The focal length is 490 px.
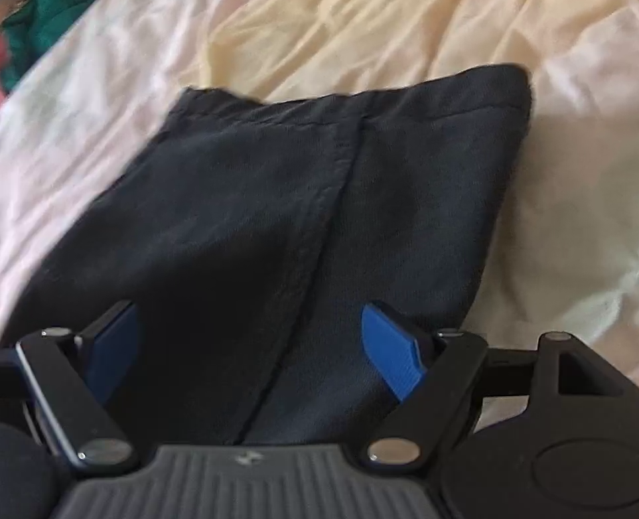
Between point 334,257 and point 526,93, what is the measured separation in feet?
0.35

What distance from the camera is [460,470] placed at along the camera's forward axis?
0.190 feet

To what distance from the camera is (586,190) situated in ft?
0.60

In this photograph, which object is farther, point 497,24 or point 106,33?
point 106,33

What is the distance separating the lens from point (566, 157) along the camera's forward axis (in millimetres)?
195

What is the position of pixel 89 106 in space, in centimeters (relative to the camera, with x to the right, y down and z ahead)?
(-21.4, -14.1, 41.3)

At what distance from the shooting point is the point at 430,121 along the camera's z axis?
198 mm

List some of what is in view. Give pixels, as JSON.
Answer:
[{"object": "trouser leg", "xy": [308, 206]}]

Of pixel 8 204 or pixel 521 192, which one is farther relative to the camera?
pixel 8 204

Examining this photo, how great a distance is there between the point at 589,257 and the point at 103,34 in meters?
0.52

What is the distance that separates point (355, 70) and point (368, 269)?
15.5 cm

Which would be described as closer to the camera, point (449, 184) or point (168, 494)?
point (168, 494)

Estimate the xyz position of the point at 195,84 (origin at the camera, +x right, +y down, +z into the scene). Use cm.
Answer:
(-9.3, -13.3, 35.3)

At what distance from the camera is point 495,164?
17.7cm

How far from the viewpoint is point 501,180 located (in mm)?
177

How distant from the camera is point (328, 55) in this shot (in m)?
0.30

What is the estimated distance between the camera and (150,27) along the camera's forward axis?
1.433 ft

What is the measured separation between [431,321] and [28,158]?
1.366 feet
